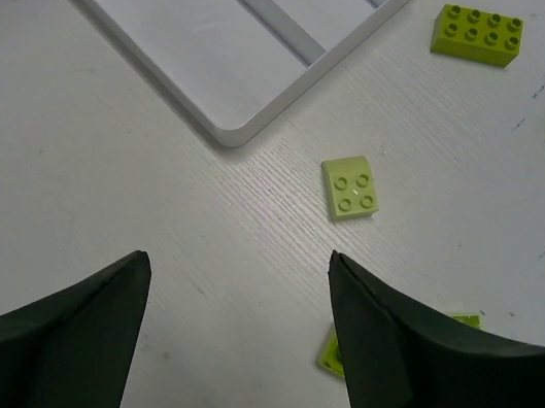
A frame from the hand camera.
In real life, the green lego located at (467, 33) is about 6.6 centimeters long.
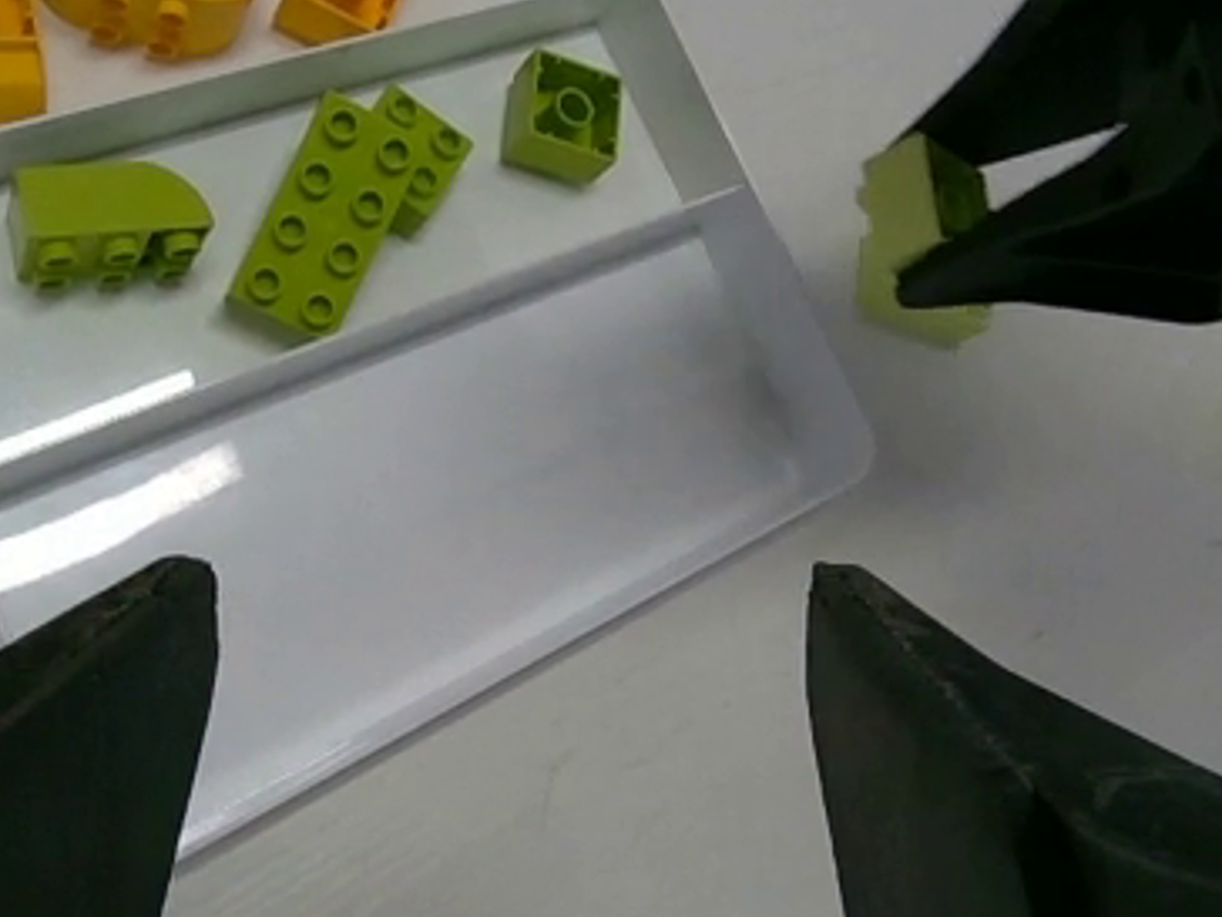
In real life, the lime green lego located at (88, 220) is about 5.0 centimeters long.
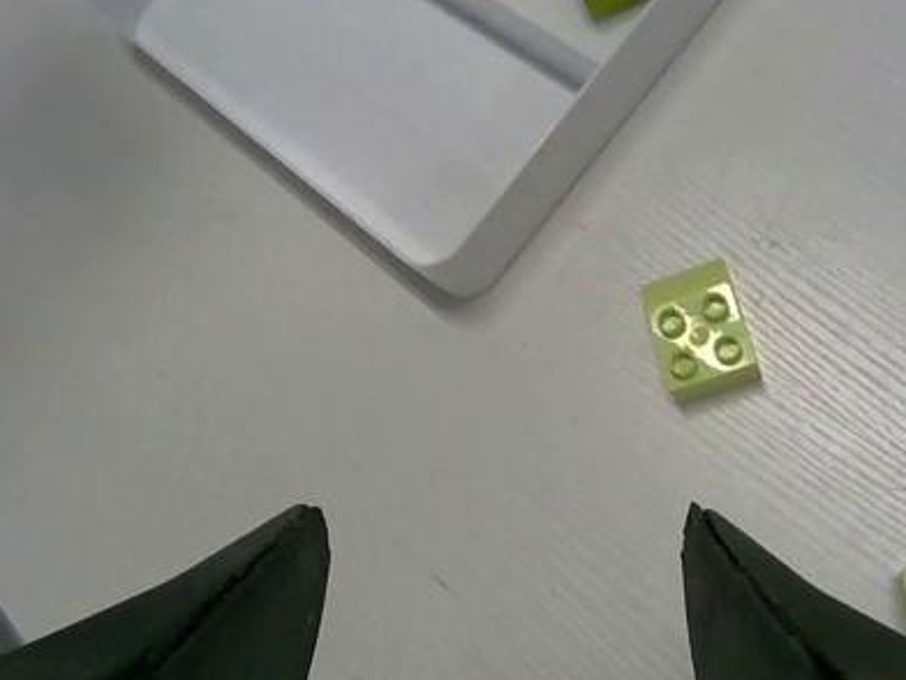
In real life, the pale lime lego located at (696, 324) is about 4.6 centimeters long.
